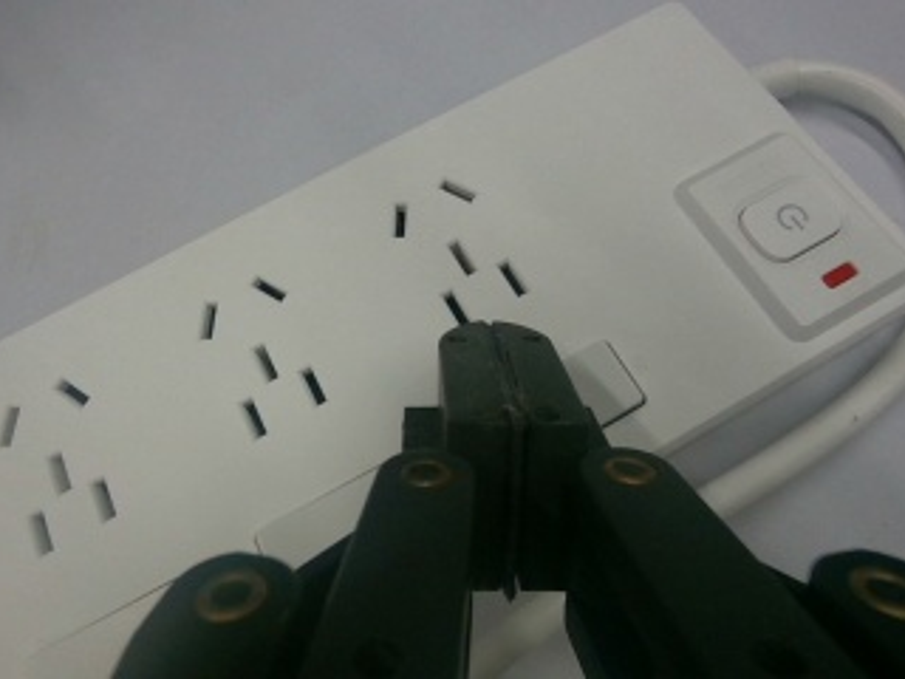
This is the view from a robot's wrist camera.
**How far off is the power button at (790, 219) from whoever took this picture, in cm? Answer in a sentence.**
It's 11.7 cm away.

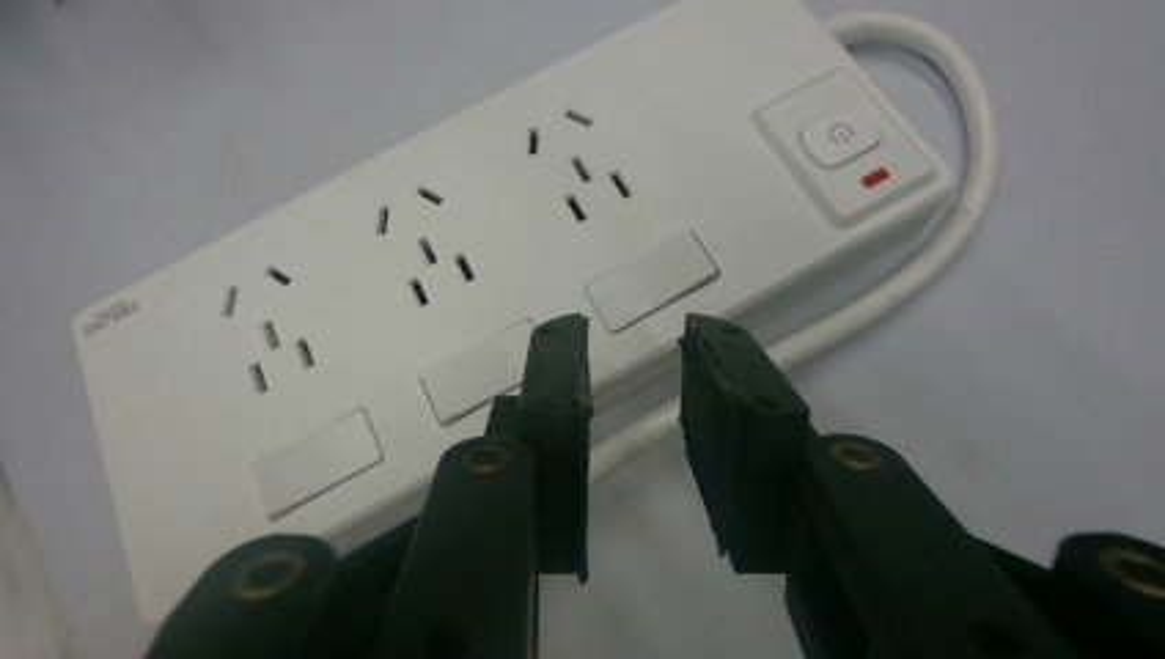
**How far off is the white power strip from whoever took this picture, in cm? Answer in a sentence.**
It's 14.9 cm away.

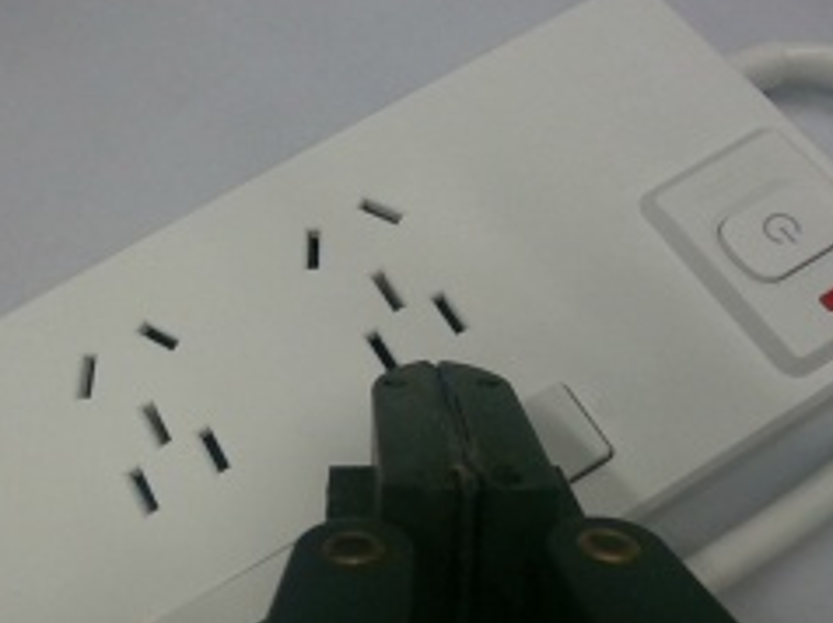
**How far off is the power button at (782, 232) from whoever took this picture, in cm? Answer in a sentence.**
It's 12.1 cm away.

